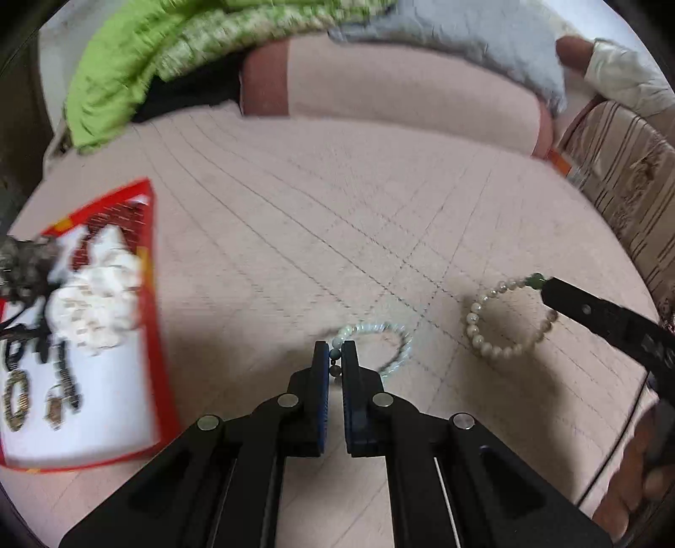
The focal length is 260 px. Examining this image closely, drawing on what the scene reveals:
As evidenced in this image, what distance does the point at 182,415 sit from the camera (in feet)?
0.41

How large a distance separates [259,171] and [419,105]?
1.262 feet

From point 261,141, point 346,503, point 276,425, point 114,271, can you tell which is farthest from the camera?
point 261,141

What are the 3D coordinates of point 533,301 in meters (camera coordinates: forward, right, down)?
(0.208, 0.201, 0.019)

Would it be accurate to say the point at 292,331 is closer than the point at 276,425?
No

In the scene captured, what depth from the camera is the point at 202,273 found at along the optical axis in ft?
0.61

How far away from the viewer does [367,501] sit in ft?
0.34

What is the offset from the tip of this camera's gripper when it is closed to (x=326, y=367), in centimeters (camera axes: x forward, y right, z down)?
(-3.0, -0.4, -0.1)

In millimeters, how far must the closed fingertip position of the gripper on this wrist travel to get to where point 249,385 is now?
61

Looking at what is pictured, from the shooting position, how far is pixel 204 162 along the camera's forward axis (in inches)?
11.24

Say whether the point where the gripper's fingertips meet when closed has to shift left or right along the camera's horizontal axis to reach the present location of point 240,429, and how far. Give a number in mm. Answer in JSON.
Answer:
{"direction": "left", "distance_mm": 30}

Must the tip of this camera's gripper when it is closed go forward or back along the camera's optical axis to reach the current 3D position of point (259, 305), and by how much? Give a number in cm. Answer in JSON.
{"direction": "forward", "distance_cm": 4.7}

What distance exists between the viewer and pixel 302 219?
0.23m

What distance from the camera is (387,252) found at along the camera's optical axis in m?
0.22

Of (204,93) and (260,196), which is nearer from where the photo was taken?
(260,196)

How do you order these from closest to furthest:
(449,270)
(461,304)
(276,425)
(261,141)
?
(276,425), (461,304), (449,270), (261,141)

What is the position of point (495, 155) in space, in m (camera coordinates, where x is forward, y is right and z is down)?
(0.427, 0.338, -0.270)

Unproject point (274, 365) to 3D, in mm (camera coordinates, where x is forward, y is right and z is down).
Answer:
(154, -38, 52)

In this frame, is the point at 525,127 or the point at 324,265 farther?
the point at 525,127

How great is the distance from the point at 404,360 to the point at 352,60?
1.705ft

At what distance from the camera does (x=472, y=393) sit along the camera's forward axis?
0.15 meters

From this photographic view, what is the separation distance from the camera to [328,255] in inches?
8.30

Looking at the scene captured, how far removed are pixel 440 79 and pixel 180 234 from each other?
559 mm

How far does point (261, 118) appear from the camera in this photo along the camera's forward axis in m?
0.40

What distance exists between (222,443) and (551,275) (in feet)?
1.14

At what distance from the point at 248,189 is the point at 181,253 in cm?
10.4
